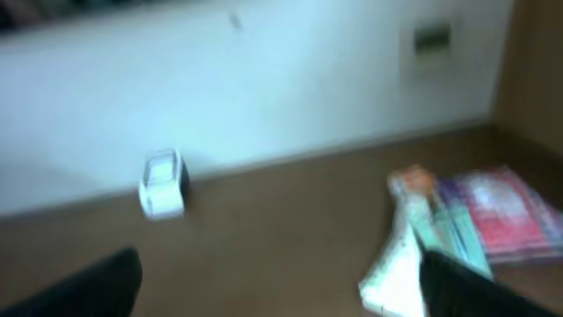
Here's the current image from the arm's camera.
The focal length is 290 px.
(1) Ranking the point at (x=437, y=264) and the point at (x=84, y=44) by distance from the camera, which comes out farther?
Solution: point at (x=84, y=44)
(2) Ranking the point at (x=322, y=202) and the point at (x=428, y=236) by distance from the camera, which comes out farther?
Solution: point at (x=322, y=202)
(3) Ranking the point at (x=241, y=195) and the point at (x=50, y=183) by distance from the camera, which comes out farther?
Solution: point at (x=50, y=183)
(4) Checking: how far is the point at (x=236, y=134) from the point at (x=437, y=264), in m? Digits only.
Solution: 0.648
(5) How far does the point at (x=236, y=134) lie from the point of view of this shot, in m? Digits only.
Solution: 0.708
